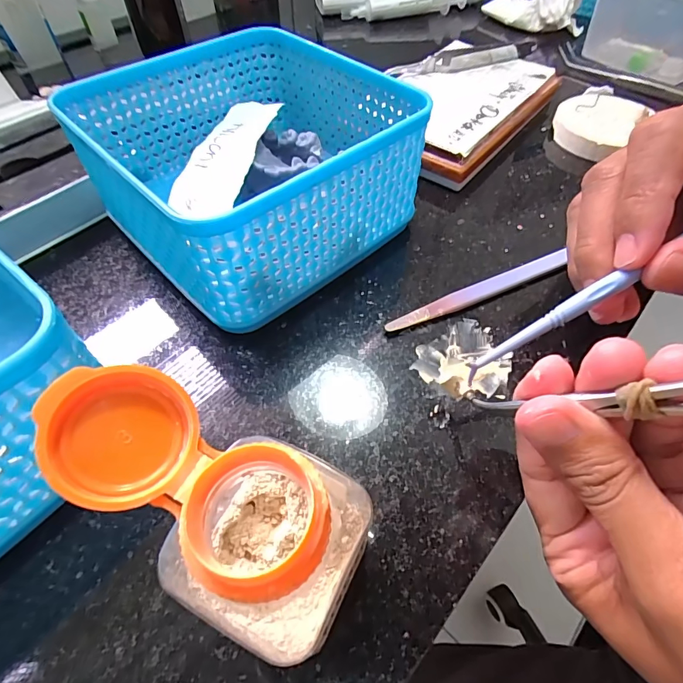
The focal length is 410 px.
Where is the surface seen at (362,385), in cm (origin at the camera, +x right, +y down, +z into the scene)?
(0.9, 1.8, 17.2)

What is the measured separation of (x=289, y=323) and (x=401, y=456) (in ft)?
0.26

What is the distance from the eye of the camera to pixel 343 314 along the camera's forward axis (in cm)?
19.5

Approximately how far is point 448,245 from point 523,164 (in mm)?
99

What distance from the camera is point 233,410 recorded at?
166mm

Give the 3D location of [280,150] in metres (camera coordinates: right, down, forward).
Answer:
(-0.036, -0.112, 0.242)

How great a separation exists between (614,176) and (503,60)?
0.22m

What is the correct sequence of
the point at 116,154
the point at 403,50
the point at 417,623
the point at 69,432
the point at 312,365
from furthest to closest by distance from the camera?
the point at 403,50, the point at 116,154, the point at 312,365, the point at 417,623, the point at 69,432

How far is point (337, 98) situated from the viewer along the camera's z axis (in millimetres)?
226

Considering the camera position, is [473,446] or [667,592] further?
[473,446]

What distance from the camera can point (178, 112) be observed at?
0.756 ft

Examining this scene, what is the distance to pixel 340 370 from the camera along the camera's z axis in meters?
0.18

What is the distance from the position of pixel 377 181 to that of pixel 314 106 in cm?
9.6

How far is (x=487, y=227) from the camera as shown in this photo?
0.23m

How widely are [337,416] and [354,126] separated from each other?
163 millimetres

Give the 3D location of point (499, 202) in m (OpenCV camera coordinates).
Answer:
(0.093, -0.082, 0.244)

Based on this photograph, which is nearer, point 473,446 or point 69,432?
point 69,432

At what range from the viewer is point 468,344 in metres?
0.18

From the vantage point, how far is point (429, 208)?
0.24m

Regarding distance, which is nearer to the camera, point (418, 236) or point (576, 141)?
point (418, 236)

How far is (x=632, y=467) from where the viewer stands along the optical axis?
10.9 centimetres

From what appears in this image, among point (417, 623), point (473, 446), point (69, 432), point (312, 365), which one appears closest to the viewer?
point (69, 432)

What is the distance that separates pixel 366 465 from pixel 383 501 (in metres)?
0.01
